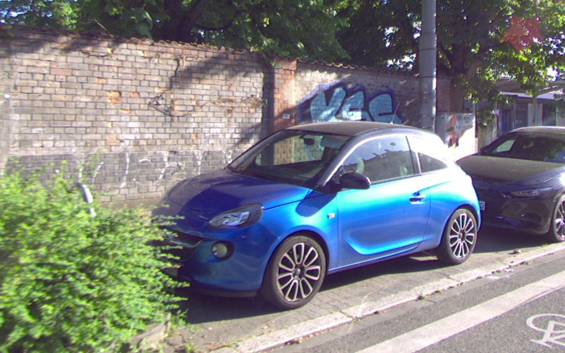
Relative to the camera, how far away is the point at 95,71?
7.02m

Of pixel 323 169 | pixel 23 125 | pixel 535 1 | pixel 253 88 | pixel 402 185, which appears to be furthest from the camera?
pixel 535 1

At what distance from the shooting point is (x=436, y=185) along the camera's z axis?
5648 mm

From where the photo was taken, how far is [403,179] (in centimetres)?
539

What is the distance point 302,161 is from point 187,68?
3364mm

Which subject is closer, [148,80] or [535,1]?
[148,80]

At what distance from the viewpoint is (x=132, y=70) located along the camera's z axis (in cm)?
732

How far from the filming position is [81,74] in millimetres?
6877

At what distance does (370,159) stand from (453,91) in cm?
882

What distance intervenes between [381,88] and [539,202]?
432cm

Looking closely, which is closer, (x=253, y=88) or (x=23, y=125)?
(x=23, y=125)

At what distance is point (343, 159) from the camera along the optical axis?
4.98m

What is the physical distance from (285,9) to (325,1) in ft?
2.64

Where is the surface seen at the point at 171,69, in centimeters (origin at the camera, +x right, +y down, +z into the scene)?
(-157, -146, 768)

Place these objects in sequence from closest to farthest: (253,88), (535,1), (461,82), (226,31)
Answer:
(253,88) < (226,31) < (535,1) < (461,82)

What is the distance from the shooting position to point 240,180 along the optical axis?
4.85m

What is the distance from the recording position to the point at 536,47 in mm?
14440

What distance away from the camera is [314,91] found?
31.0 ft

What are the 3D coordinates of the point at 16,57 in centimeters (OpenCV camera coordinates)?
(-313, -136, 640)

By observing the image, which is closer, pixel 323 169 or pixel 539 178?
pixel 323 169

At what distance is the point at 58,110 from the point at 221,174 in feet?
9.46

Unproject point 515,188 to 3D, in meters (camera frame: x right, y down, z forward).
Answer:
(2.98, 0.13, 7.00)

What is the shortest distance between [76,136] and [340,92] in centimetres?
479
